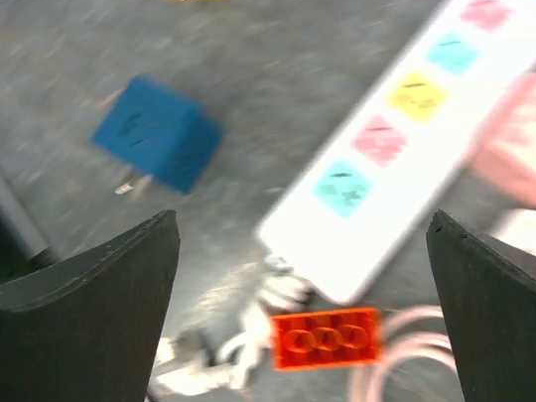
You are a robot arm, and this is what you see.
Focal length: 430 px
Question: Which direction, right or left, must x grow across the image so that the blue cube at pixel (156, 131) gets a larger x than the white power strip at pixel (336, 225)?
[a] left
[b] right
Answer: a

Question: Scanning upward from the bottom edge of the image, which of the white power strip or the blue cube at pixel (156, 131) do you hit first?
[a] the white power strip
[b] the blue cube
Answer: a

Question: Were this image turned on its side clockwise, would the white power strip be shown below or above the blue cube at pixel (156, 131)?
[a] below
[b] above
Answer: a

